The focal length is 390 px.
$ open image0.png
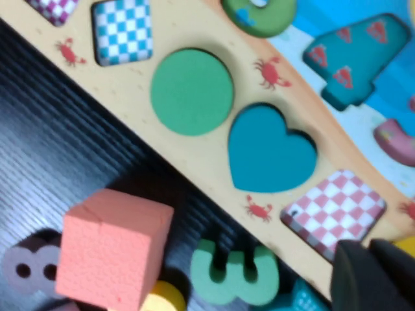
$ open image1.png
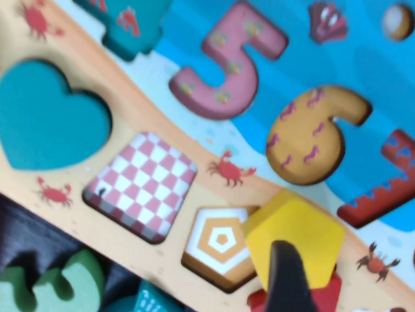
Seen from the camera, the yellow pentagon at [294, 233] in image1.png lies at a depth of 0.12 m.
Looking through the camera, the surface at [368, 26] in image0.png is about 0.13 m away.
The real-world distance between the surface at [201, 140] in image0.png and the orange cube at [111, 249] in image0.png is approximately 0.05 m.
